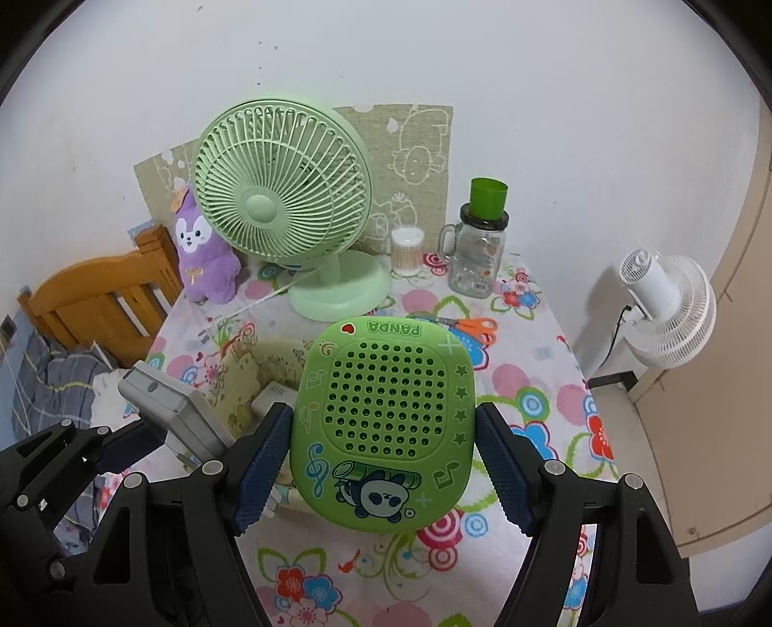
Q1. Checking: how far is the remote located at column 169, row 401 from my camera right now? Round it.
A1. ~9 cm.

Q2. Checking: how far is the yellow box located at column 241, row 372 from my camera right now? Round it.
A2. ~30 cm.

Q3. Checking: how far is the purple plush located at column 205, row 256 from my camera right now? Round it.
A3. ~43 cm.

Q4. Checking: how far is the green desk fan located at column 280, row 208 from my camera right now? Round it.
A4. ~27 cm.

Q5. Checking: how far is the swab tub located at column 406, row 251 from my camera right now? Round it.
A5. ~48 cm.

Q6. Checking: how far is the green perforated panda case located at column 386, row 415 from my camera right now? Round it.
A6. ~11 cm.

